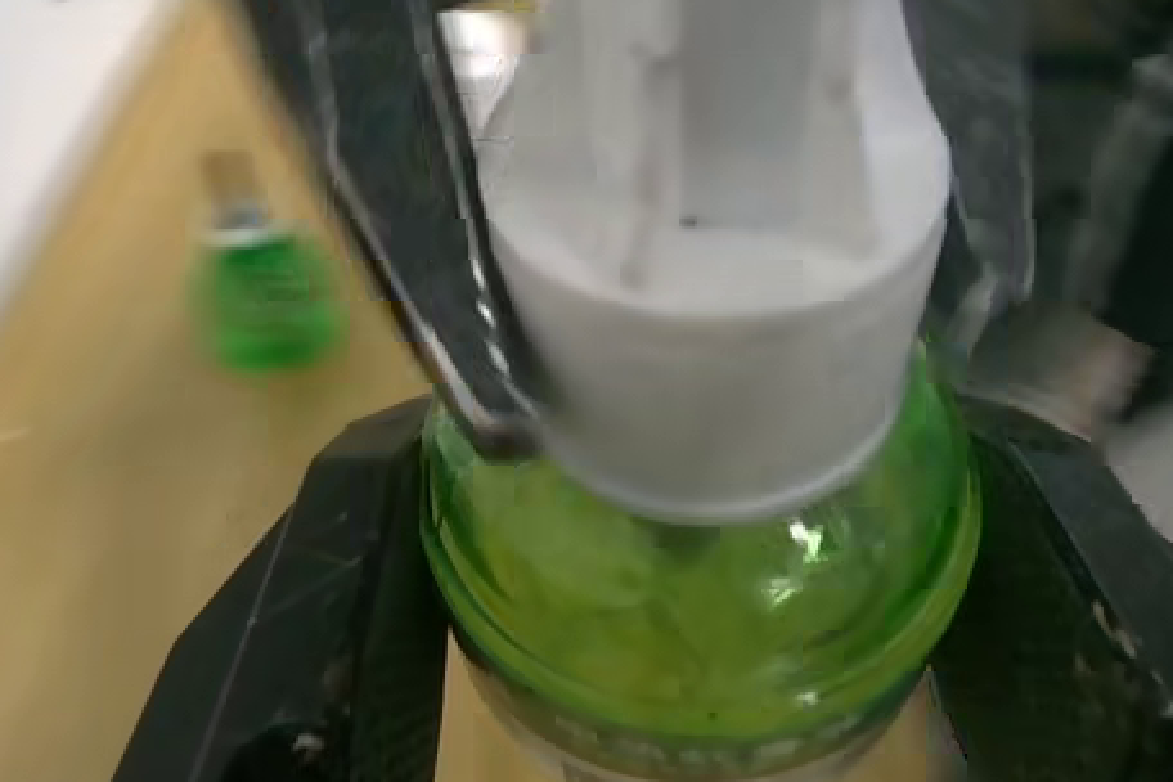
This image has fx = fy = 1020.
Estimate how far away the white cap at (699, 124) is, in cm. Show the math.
Physical size: about 2.4 cm
Opposite edges: (490, 124), (935, 124)
Size in pixels = 935 - 490 = 445 px
Depth = focal length * physical size / size in pixels = 1020 * 2.4 / 445 = 5.5 cm
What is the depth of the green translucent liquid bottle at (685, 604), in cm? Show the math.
Physical size: about 3.6 cm
Opposite edges: (459, 633), (969, 568)
Size in pixels = sqrt((969 - 459)^2 + (633 - 568)^2) = 514 px
Depth = focal length * physical size / size in pixels = 1020 * 3.6 / 514 = 7.1 cm
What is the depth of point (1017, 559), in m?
0.069
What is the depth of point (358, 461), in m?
0.074
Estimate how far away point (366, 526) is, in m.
0.068
